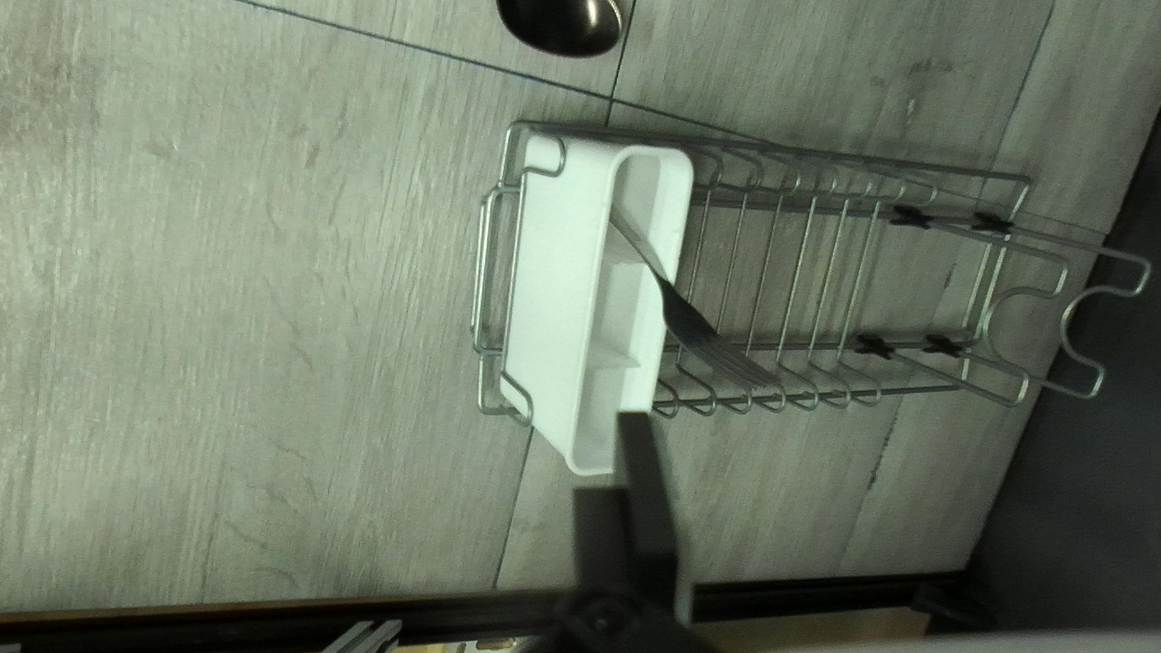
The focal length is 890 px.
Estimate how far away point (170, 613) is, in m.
0.48
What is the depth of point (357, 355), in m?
0.47
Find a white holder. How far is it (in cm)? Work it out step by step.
Pixel: (574, 306)
Edges: (570, 468), (611, 144)
Size in pixels = sqrt((611 - 570)**2 + (468 - 144)**2) = 327 px
Actual size ~ 14.9 cm
Distance from the camera = focal length * actual size / size in pixels = 890 * 14.9 / 327 = 40.6 cm
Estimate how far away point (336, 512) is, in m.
0.50
